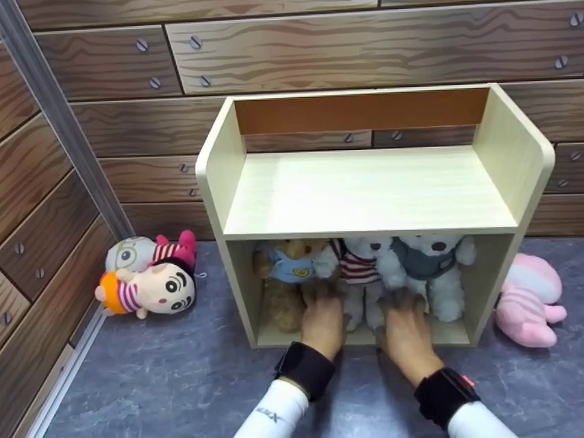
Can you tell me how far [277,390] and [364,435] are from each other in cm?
17.8

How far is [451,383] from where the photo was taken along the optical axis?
47.3 cm

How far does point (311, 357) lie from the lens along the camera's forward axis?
52.3cm

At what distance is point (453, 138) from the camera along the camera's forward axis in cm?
70.6

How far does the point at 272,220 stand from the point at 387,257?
22.7 cm

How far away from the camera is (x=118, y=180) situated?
33.76 inches

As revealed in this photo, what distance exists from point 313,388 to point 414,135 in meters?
0.491

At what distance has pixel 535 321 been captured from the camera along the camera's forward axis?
2.029 ft

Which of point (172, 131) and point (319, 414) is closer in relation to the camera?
point (319, 414)

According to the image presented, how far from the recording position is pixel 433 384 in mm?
485

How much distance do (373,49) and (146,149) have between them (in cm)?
49.7

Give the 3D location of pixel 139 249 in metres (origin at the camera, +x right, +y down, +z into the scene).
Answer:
(-0.326, 0.065, 0.815)

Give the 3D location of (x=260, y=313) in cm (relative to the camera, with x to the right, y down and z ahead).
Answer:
(-6.1, 18.4, 72.9)

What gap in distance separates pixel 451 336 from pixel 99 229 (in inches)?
31.02

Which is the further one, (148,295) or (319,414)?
(148,295)

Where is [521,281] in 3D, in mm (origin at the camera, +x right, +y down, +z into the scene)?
(418, 113, 662)

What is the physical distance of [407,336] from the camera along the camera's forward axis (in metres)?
0.553

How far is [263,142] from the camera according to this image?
74.6 cm

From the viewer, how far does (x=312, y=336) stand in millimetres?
563

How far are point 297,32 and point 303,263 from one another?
15.56 inches
